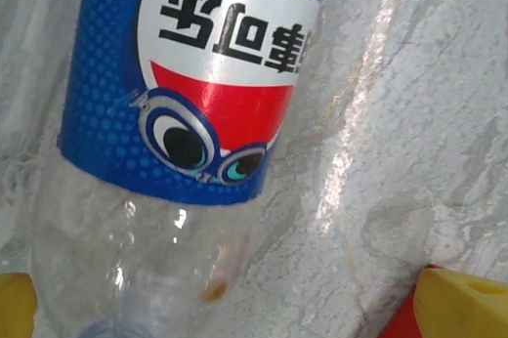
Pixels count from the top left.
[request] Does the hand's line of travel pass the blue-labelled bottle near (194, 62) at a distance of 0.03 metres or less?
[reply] nope
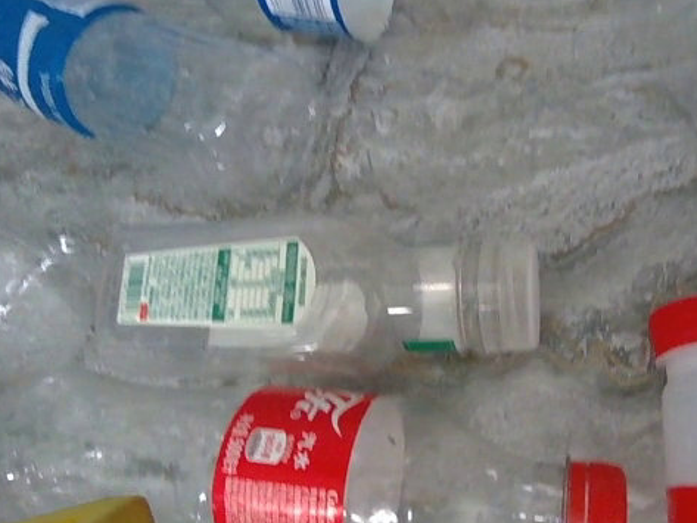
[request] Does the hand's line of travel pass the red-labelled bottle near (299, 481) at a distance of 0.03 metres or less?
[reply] nope
